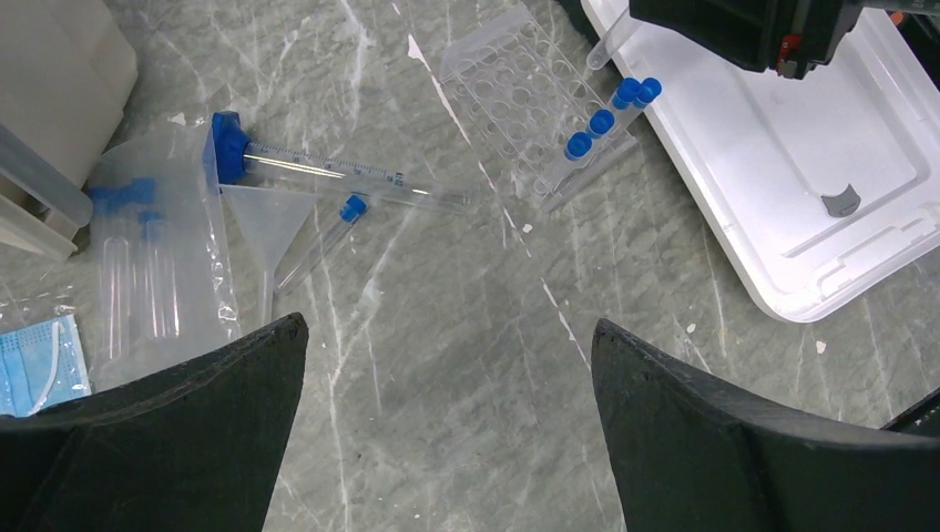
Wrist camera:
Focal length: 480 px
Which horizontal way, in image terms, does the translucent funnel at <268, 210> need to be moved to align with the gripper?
Right
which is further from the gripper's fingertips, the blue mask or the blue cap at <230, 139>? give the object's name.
The blue mask
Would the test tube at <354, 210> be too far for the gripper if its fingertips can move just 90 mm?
Yep
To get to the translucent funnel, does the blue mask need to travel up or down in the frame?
Up
